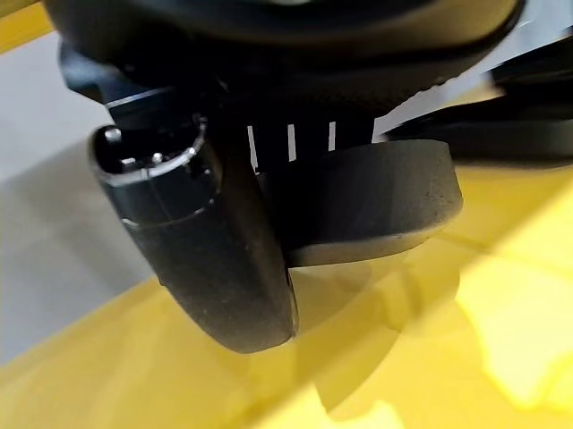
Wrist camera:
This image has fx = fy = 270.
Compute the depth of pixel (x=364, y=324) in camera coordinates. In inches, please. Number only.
7.3

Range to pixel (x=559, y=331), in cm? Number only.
13.3

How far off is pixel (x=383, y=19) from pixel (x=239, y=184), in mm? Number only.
42

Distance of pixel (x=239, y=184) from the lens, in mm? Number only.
63

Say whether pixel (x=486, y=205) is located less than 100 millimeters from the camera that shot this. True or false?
False.

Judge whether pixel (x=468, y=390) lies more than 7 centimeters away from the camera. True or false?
True.

